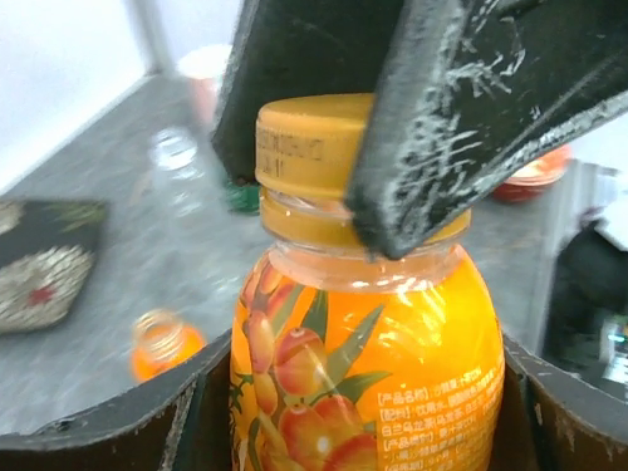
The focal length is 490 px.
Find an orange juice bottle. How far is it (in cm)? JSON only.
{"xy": [369, 368], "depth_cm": 8.3}
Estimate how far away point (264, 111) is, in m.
0.084
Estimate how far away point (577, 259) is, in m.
0.479
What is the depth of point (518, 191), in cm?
65.9
